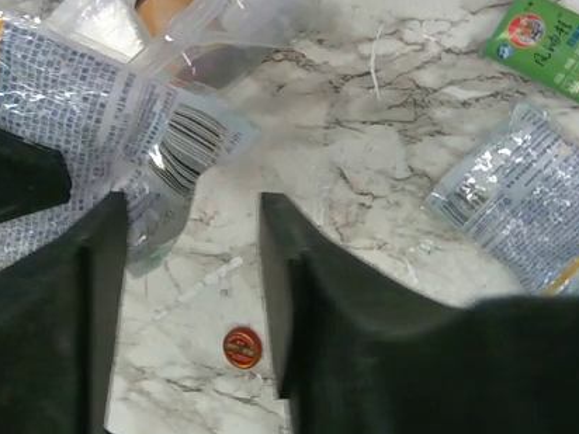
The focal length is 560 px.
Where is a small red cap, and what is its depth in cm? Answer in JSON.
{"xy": [242, 349], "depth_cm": 35.4}
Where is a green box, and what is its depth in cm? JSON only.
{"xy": [545, 41], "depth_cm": 24.2}
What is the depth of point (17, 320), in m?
0.068
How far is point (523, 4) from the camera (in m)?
0.247
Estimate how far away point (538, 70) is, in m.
0.245
